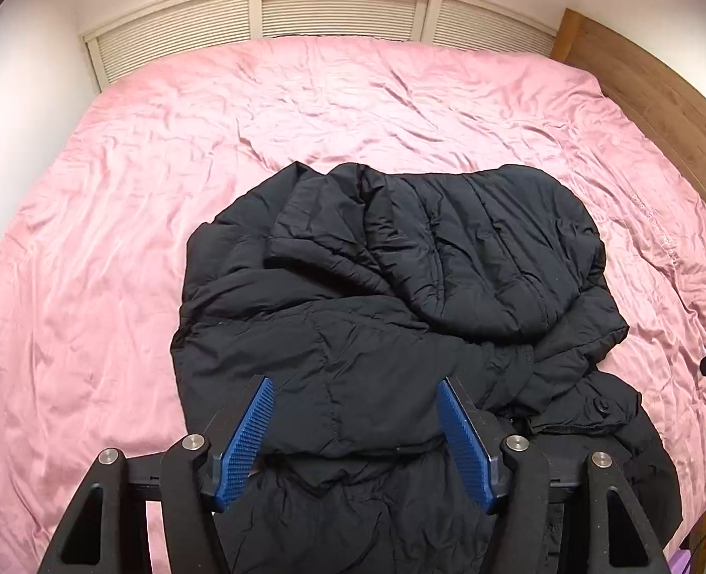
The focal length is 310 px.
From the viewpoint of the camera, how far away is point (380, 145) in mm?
523

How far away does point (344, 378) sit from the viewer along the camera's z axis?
22.1 centimetres

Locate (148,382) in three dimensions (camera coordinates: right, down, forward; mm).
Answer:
(-219, 100, 269)

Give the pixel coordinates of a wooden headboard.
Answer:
(661, 90)

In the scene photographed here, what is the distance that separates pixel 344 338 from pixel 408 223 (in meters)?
0.147

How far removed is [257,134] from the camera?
0.512 meters

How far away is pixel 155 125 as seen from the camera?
0.518 m

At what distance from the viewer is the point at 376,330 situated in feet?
0.809

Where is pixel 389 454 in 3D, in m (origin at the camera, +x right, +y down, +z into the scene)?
(0.028, 0.128, 0.211)

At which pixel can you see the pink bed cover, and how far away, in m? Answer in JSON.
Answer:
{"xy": [98, 261], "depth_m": 0.327}

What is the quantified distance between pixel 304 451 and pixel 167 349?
203 mm

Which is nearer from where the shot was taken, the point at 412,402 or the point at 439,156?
the point at 412,402

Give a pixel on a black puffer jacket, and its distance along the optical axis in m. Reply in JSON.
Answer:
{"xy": [399, 271], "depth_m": 0.276}

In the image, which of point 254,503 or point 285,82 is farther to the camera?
point 285,82

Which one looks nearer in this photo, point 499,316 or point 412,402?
point 412,402

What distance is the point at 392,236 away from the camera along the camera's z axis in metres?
0.287

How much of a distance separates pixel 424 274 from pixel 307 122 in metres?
0.434

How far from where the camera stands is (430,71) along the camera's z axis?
2.477 ft

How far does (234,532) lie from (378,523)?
0.123 metres

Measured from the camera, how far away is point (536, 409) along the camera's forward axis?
0.249 m
